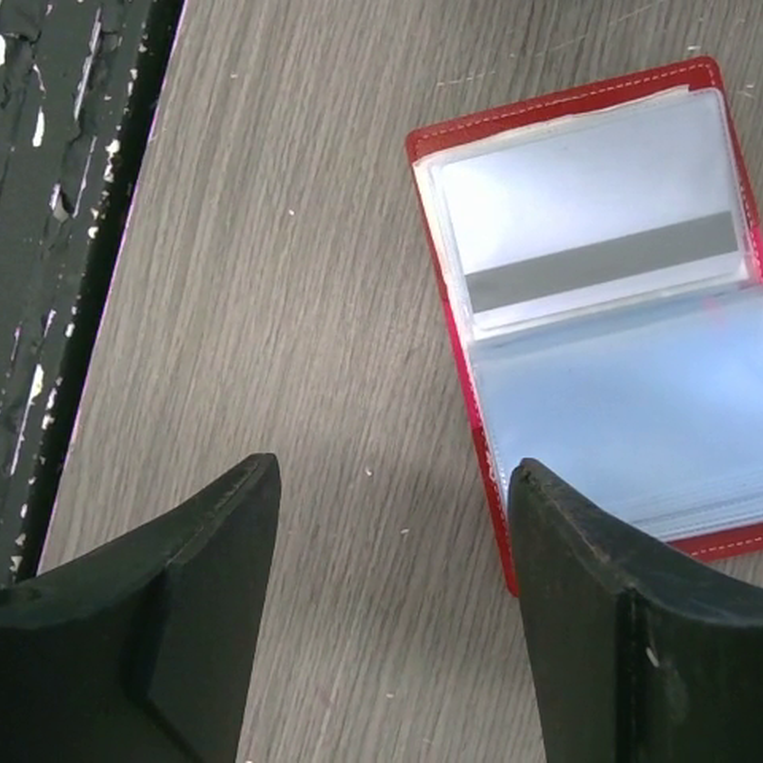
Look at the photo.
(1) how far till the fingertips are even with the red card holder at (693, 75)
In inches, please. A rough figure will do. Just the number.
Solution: 5
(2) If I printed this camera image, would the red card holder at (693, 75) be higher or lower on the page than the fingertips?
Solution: higher
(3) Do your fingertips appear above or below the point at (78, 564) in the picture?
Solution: above
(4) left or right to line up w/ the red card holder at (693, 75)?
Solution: right
